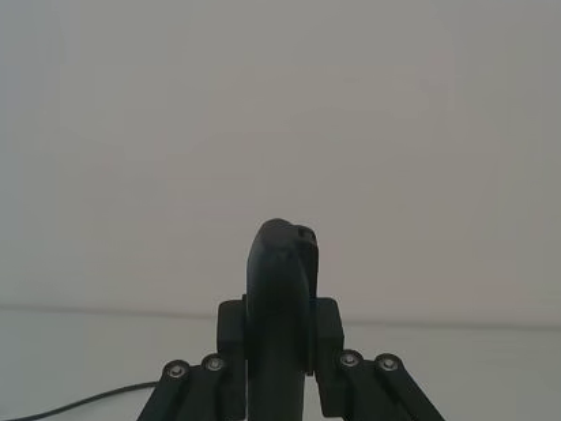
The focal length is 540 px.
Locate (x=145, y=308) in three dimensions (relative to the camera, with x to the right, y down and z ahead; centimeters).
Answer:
(-16.6, 12.0, 64.6)

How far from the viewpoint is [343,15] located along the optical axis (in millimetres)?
468

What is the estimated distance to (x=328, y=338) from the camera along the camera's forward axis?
0.512ft

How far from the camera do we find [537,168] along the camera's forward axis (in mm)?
471

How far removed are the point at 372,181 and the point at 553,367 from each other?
22.3 centimetres

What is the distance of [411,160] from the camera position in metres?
0.493

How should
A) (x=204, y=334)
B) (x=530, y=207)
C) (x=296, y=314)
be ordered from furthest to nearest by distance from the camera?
1. (x=204, y=334)
2. (x=530, y=207)
3. (x=296, y=314)

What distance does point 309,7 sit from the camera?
1.557ft

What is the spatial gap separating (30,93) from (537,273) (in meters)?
0.550

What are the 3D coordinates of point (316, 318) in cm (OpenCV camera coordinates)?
(1.1, 3.2, 16.1)

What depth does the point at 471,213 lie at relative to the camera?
0.499m

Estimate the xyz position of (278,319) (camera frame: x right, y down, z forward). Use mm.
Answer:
(-1, 32, 155)

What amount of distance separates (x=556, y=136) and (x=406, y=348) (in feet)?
0.749

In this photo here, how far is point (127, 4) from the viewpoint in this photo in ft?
1.686

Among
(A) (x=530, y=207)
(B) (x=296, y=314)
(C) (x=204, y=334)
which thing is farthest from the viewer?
(C) (x=204, y=334)

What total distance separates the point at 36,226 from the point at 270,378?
0.570 metres

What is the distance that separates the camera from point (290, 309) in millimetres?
155

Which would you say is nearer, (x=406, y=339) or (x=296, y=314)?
(x=296, y=314)

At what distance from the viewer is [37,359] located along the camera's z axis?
57.0 cm

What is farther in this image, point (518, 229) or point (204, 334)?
point (204, 334)

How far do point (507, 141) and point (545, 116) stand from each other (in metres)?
0.035

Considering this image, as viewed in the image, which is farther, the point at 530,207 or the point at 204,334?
the point at 204,334

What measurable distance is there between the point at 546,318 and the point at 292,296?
45.5cm
